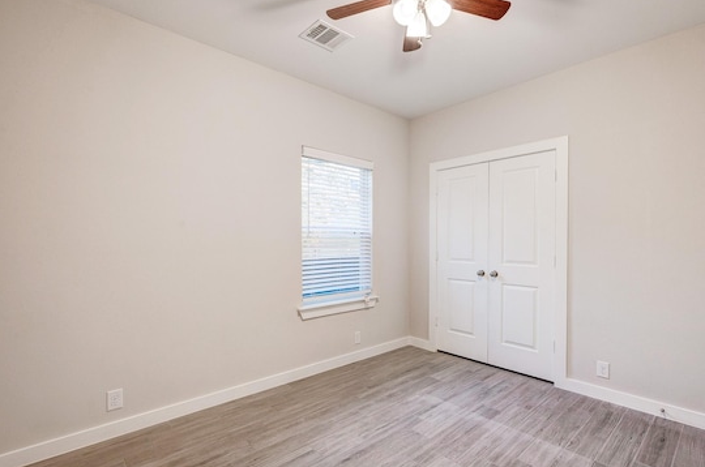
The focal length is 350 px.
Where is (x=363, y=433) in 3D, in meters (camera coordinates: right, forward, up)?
(0.08, 2.33, -1.38)

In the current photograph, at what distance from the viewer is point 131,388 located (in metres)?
2.45

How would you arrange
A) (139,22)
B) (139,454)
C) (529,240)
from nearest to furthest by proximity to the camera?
(139,454)
(139,22)
(529,240)

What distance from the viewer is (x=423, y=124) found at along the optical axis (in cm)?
427

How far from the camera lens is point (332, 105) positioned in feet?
11.9

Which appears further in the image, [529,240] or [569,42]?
[529,240]

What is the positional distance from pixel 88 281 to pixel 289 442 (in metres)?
1.68

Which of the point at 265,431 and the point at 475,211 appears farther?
the point at 475,211

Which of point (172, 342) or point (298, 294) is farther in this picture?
point (298, 294)

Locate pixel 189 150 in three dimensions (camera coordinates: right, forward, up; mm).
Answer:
(-1239, 2757, 632)

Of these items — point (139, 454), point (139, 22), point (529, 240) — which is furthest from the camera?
point (529, 240)

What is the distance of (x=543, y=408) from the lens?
2608mm

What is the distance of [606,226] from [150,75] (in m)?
3.71

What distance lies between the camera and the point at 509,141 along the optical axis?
3.41 m

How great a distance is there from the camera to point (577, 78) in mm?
2970

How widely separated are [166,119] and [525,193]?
315 cm

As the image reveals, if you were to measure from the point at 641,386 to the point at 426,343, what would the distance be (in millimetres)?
2115

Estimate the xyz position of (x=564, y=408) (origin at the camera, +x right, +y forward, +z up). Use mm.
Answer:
(1683, 2596, -1390)

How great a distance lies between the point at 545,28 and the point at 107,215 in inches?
131

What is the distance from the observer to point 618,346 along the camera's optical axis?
2669mm

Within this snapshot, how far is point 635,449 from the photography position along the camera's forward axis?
6.74 feet

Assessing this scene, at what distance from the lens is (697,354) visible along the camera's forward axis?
2307 millimetres

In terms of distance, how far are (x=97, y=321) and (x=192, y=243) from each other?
0.78m
